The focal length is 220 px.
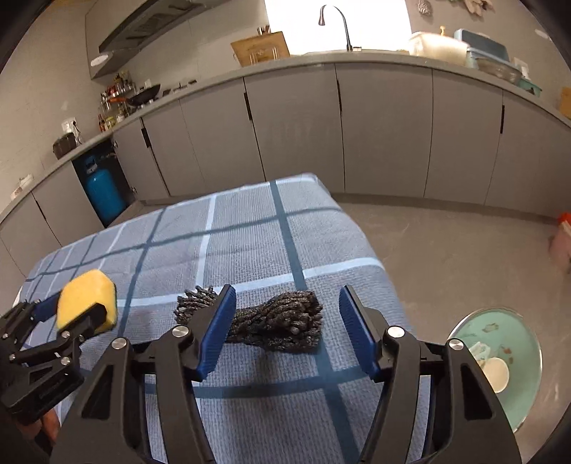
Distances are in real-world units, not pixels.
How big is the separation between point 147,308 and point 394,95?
3.395 feet

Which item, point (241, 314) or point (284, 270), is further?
point (284, 270)

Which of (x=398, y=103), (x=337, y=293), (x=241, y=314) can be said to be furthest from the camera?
(x=398, y=103)

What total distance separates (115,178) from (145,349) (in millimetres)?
2044

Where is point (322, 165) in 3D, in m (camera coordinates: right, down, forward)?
(0.178, -0.337, 1.036)

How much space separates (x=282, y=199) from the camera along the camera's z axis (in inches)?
12.84

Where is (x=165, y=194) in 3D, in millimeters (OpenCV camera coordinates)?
(-912, -302, 1475)

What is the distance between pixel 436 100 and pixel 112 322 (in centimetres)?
113.7

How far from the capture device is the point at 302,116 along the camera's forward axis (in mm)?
896

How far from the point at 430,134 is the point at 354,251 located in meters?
0.909

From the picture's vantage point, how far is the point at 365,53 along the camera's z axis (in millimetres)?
615

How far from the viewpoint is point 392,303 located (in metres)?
0.171

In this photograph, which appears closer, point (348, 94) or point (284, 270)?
point (284, 270)

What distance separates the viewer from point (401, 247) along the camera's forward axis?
85.7 cm

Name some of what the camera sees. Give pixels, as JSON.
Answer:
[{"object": "sponge", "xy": [85, 299]}, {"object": "teal bin", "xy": [514, 361]}]

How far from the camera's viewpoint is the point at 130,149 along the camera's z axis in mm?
1265

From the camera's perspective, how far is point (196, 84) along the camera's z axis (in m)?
0.881

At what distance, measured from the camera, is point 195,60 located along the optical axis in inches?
48.31
